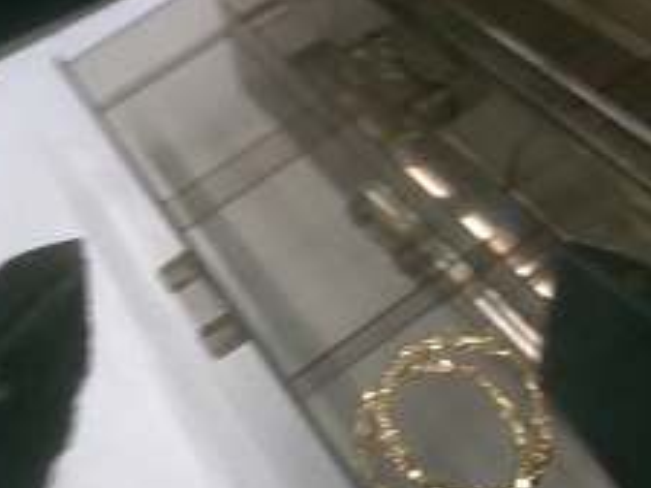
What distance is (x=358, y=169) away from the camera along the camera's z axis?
0.736 feet

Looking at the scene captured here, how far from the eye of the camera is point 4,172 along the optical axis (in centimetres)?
27.5

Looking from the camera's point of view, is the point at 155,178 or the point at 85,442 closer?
the point at 85,442

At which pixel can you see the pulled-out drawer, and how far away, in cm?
[321,291], 23.1 cm

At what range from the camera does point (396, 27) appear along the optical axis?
0.16m

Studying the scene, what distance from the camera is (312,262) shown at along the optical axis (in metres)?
0.24

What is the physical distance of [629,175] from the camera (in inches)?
4.83

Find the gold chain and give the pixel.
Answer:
(449, 431)

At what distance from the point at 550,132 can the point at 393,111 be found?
50mm

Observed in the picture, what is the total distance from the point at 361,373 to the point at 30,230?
15.1cm

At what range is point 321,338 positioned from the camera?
0.724 feet

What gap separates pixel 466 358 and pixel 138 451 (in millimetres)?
112

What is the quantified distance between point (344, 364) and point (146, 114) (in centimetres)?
13.3

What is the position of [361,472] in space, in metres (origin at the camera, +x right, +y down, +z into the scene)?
(0.011, 0.070, 0.195)

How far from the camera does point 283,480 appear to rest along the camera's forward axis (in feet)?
0.64

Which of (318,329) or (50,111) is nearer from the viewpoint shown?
(318,329)

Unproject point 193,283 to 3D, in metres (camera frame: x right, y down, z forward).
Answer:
(-0.038, 0.011, 0.180)

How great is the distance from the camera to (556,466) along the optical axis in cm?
19.3
